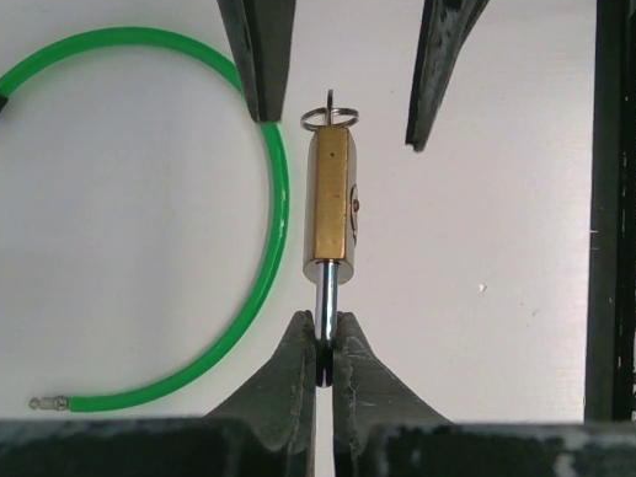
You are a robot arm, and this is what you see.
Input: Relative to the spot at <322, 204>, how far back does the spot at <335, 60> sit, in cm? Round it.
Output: 27 cm
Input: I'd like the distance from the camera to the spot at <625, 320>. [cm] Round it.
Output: 35 cm
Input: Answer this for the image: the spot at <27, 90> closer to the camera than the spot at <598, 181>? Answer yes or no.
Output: no
